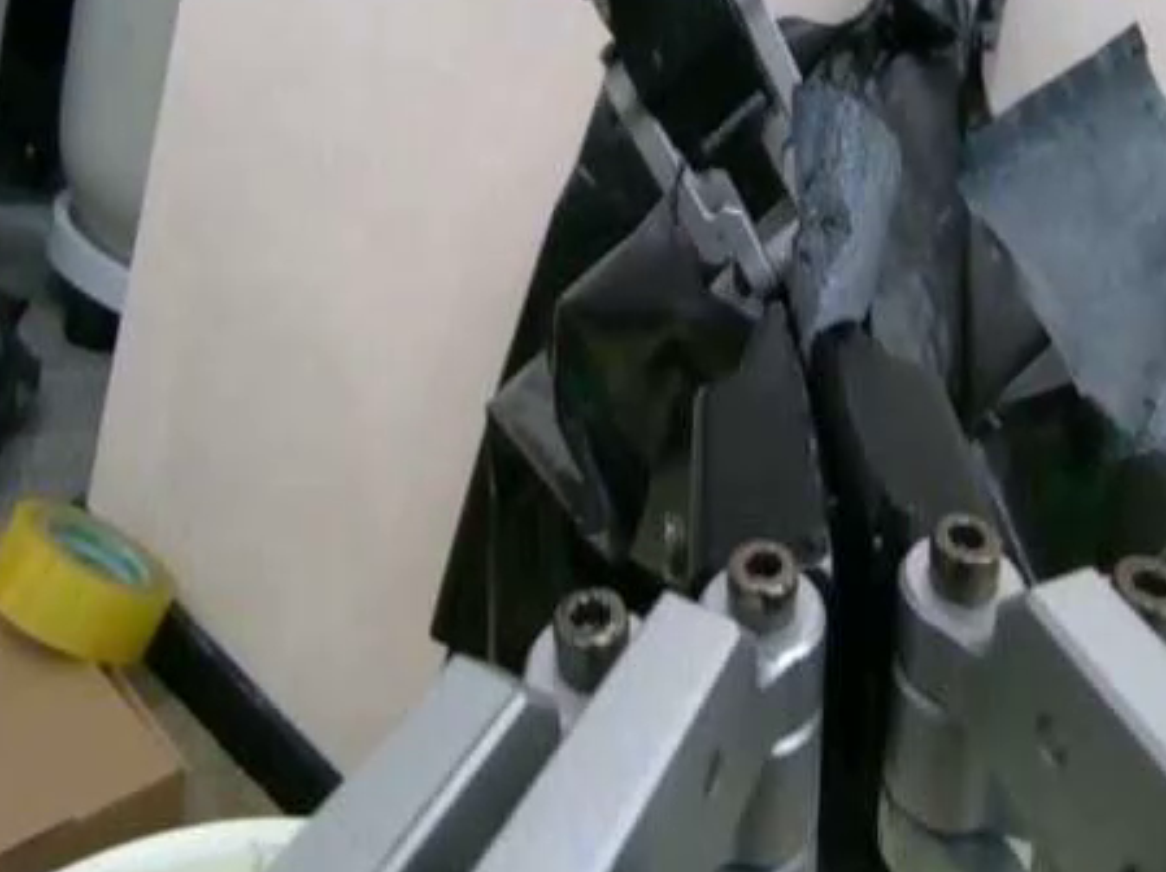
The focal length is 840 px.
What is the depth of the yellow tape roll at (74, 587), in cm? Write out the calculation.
True size ≈ 10.6 cm
Opposite edges: (43, 644), (110, 524)
Size in pixels = √((110 - 43)² + (644 - 524)²) = 137 px
Distance from the camera = focal length × true size / size in pixels = 840 × 10.6 / 137 = 65.0 cm
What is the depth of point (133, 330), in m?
0.732
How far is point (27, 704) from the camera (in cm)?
57.1
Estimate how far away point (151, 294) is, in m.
0.722
